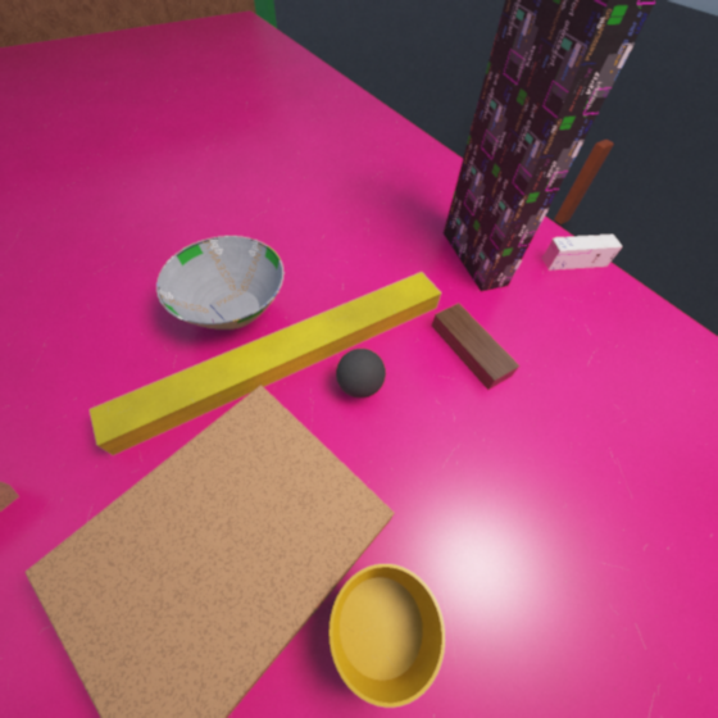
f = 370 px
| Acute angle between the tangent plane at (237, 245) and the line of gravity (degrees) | 27 deg |
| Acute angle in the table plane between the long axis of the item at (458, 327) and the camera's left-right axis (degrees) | 59 deg |
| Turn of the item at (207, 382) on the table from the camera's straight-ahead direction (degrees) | 57 deg |
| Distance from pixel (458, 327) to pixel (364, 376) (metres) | 0.106 meters |
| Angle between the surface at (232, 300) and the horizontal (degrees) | 0 deg |
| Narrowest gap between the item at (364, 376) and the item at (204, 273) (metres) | 0.074 meters |
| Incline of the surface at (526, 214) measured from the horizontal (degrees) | 90 deg |
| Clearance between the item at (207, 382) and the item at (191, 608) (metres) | 0.014 meters |
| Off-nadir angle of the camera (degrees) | 33 deg |
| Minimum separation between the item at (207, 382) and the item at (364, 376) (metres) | 0.018 meters |
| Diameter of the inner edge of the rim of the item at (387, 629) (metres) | 0.054 meters |
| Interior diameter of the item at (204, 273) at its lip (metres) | 0.101 meters |
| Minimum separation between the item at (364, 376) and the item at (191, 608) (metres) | 0.043 meters |
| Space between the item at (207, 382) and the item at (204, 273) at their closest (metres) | 0.017 meters |
